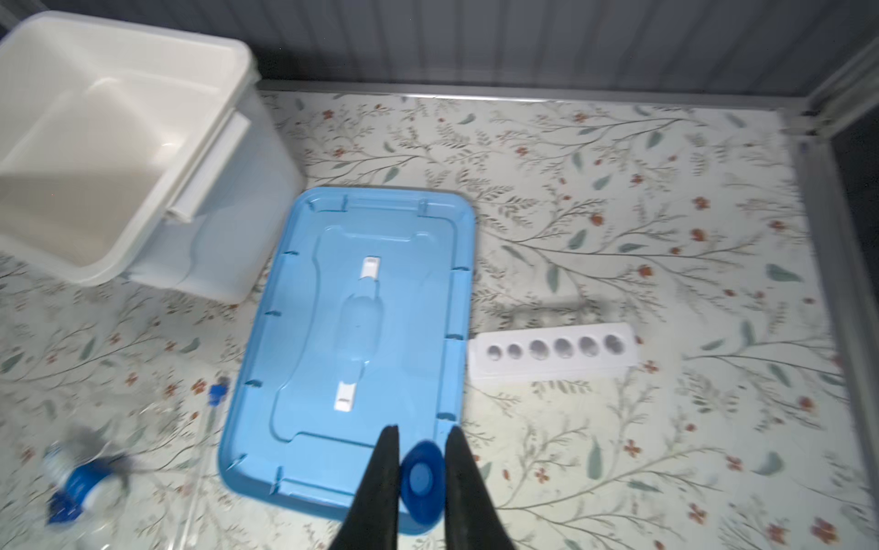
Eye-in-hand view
**Would tapping the white bin at column 132, row 90 from the right move it closer to the middle of the image?
A. yes B. no**
B. no

**When adding a border on one side to centre the white bin at column 132, row 90, which side gets the border, left or right?
A. left B. right**
A. left

